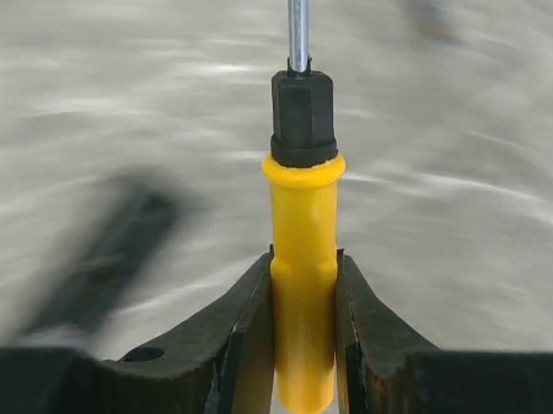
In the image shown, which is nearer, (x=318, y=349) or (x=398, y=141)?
(x=318, y=349)

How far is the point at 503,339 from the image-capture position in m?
0.34

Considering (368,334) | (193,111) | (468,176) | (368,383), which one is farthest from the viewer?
(468,176)

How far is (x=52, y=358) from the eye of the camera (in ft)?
0.12

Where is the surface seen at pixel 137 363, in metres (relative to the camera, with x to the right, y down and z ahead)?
(-0.020, 0.023, 0.072)

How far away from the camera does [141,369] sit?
68 millimetres

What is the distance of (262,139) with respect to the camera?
0.25 meters

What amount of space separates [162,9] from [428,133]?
0.15 metres

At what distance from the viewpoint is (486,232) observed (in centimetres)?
30.4

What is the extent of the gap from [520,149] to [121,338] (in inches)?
10.29

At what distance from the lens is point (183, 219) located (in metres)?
0.26

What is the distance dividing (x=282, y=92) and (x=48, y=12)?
0.16 m

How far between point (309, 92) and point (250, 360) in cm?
5.7

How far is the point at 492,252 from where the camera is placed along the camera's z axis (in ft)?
1.02

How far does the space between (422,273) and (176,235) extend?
154 millimetres

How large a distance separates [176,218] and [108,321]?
0.218 ft

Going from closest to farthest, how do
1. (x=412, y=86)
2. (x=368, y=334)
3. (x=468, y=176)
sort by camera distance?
(x=368, y=334) → (x=412, y=86) → (x=468, y=176)

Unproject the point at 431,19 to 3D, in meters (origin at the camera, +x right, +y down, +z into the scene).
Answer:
(0.084, -0.102, 0.255)

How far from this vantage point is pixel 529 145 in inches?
11.52

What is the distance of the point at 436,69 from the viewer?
10.38 inches

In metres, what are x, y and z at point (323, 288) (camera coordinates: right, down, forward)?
(0.012, 0.020, 0.119)

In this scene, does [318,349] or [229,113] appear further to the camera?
[229,113]

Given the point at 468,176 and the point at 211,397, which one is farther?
the point at 468,176
